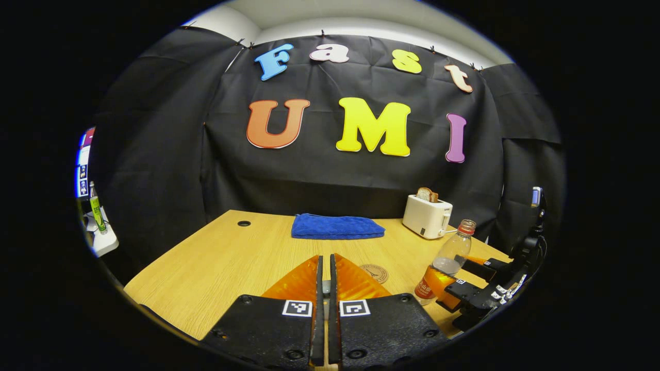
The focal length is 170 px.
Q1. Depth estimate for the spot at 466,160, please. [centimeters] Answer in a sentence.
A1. The distance from the camera to the spot at 466,160 is 64.7 cm.

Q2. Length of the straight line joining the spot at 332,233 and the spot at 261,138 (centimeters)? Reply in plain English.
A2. Straight-line distance, the spot at 332,233 to the spot at 261,138: 56.2 cm.

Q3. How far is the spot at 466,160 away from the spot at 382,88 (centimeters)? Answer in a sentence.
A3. The Euclidean distance from the spot at 466,160 to the spot at 382,88 measures 61.8 cm.

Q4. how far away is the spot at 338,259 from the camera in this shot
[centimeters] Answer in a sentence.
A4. From the lens, the spot at 338,259 is about 12.9 cm away.

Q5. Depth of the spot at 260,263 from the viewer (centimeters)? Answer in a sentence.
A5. The depth of the spot at 260,263 is 34.9 cm.

